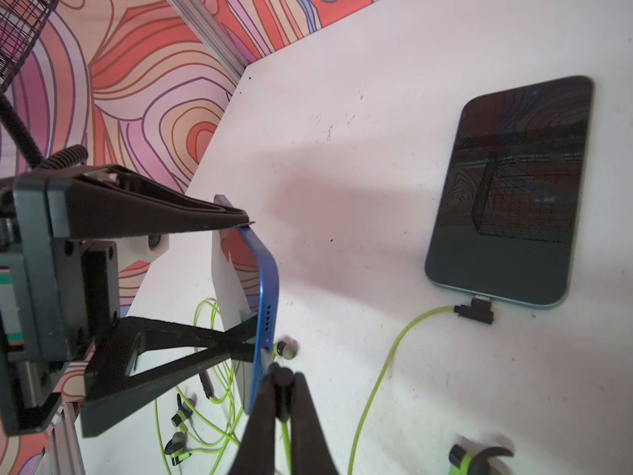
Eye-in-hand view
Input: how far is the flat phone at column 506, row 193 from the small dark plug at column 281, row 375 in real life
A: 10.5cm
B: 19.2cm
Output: B
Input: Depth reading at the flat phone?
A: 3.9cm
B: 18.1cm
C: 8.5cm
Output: B
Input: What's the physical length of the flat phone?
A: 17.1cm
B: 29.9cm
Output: A
